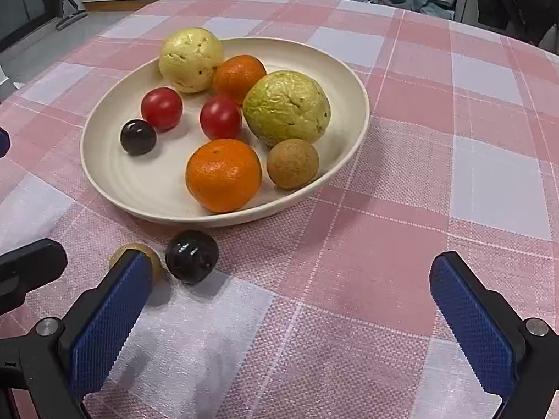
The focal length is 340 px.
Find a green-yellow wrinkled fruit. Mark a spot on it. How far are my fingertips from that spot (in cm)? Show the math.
Where the fingertips would meet: pixel (293, 253), depth ≈ 12.9 cm
Green-yellow wrinkled fruit: pixel (286, 105), depth ≈ 18.4 cm
Forward = object depth - fingertip depth = 18.4 - 12.9 = 5.5 cm
Right of the fingertips ≈ -0.3 cm
Down from the fingertips ≈ -6.6 cm
Distance = √(forward² + right² + down²) = √(5.5² + (-0.3)² + (-6.6)²) = 8.6 cm
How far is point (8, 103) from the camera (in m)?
0.30
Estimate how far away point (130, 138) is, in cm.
20.8
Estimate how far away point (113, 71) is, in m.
0.32
